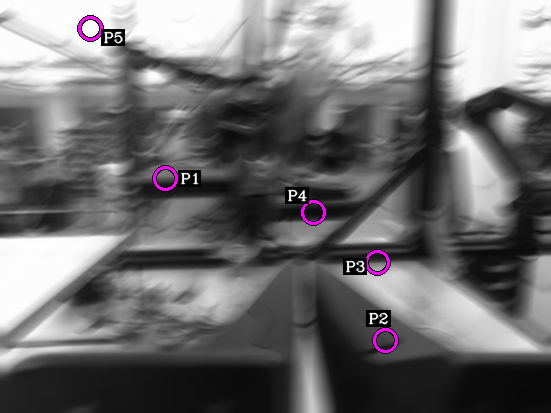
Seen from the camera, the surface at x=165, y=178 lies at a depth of 105.7 cm.
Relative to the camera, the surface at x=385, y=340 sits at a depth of 6.1 cm.
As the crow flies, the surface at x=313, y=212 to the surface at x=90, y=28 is 397.0 cm.
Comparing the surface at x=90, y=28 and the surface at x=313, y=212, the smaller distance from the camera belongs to the surface at x=313, y=212.
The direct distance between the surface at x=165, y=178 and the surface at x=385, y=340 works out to 105.4 cm.
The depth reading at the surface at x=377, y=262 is 76.4 cm.
